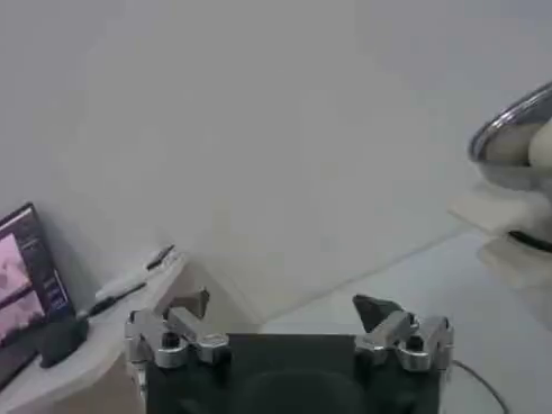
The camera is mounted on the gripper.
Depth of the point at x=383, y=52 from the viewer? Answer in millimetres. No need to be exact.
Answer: 607
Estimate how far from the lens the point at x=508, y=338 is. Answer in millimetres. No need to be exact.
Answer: 430
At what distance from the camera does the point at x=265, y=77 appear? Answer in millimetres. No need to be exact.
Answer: 644
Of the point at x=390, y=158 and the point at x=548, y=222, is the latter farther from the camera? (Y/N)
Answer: N
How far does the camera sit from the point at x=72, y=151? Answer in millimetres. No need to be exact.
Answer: 731
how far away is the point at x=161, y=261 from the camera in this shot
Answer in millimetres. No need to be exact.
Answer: 702
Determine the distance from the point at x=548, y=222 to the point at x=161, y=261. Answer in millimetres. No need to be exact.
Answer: 603
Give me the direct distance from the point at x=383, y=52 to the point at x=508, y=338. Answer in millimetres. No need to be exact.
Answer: 448
